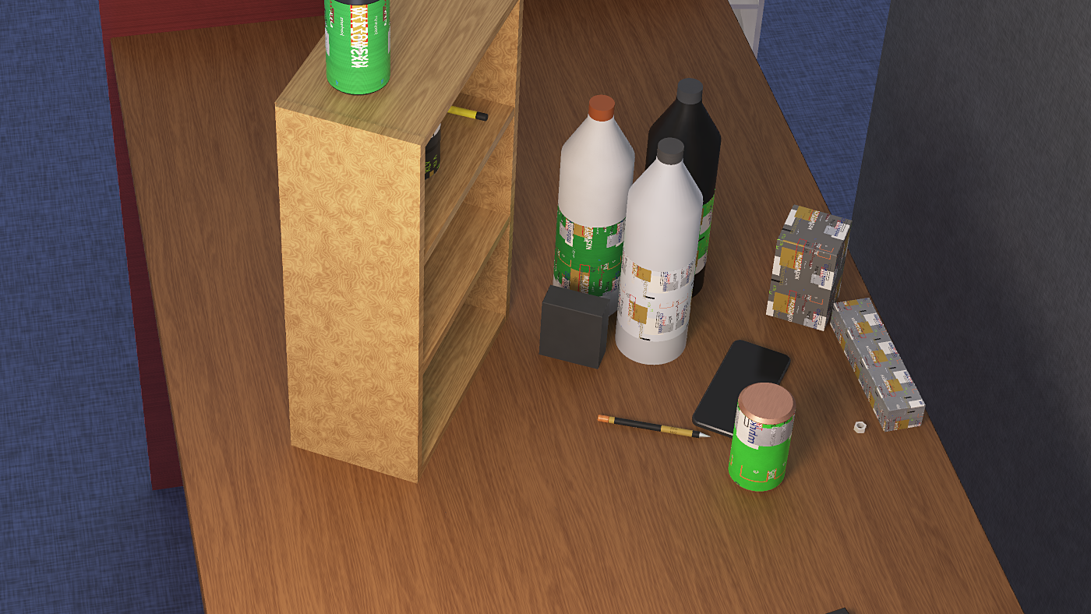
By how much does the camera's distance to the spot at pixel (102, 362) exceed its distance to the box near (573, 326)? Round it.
1.3 m.
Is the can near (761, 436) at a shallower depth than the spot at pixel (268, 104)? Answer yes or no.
Yes.
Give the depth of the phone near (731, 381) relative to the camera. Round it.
2.8 m.
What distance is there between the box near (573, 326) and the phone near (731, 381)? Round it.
0.2 m.
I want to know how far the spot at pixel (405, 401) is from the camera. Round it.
2.6 m.
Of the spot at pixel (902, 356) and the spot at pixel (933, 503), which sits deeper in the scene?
The spot at pixel (902, 356).
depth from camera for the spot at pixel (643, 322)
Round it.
2.8 m.
